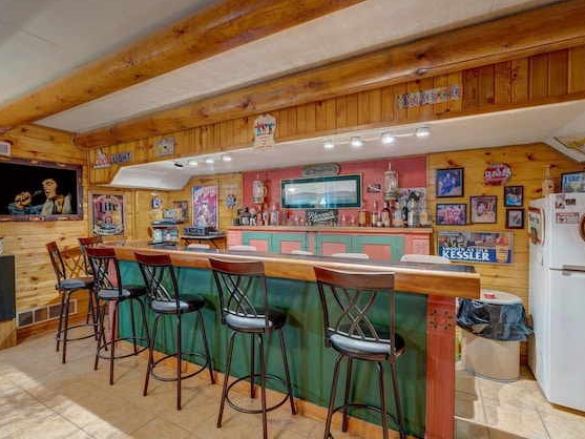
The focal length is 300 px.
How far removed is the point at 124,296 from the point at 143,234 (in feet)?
9.37

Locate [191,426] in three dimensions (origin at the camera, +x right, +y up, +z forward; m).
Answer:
(-0.70, -1.42, 2.04)

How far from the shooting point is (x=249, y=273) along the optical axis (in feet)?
6.01

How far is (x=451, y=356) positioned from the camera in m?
1.74

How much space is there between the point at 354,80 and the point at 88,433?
10.1 feet

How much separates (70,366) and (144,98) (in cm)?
272

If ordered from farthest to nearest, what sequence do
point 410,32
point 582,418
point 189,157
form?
point 189,157
point 582,418
point 410,32

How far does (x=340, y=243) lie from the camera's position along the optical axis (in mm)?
3913

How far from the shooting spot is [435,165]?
357cm

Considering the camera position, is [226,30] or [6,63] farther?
[6,63]

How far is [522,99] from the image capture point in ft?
6.34

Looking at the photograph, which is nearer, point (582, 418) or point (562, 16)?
point (562, 16)

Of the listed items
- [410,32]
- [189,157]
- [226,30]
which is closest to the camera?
[226,30]

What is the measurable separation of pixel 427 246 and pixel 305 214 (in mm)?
1756

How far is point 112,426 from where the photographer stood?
2032 mm

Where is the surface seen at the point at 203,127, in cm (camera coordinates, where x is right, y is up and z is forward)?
(-99, 102, 328)

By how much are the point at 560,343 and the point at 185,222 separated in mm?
5273

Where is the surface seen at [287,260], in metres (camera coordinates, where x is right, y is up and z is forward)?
(-0.04, -0.29, 2.11)

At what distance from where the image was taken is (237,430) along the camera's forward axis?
201cm

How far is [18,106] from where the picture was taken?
2761 mm

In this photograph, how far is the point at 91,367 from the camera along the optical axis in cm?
284

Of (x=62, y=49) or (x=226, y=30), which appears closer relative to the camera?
(x=226, y=30)

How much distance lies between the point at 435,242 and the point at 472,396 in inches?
62.3
